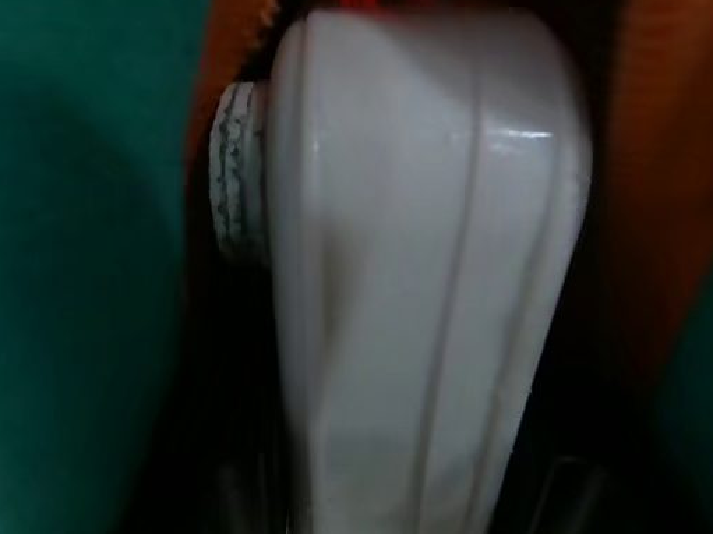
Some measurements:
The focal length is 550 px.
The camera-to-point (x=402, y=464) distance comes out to sixty-three millimetres.
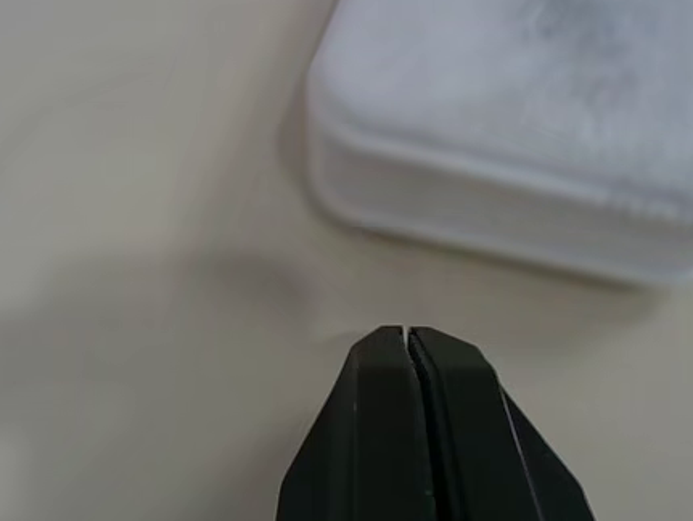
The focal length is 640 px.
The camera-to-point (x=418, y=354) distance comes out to eighty-one millimetres.
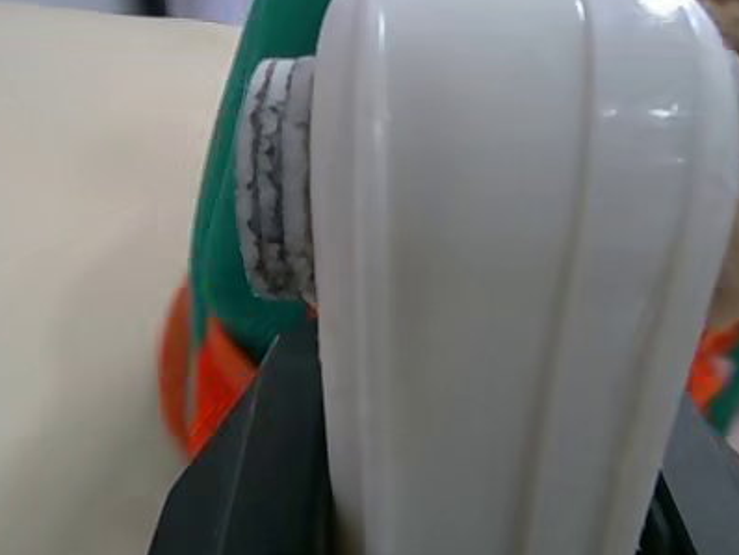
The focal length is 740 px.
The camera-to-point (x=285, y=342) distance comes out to eighty-four millimetres.
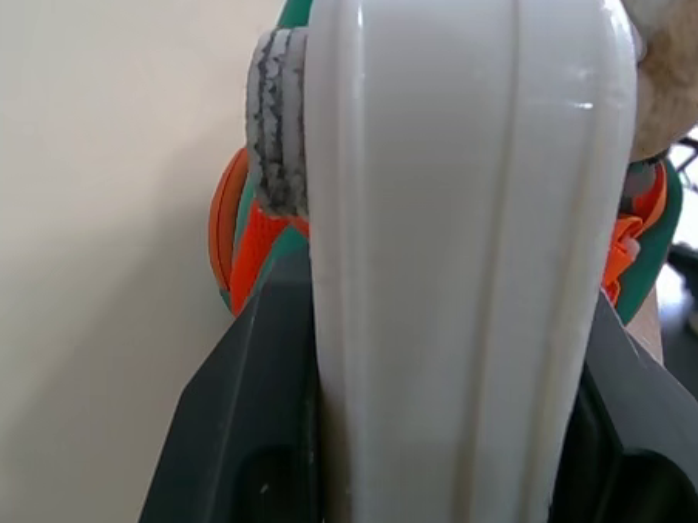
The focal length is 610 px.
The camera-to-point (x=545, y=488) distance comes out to sixty-one millimetres.
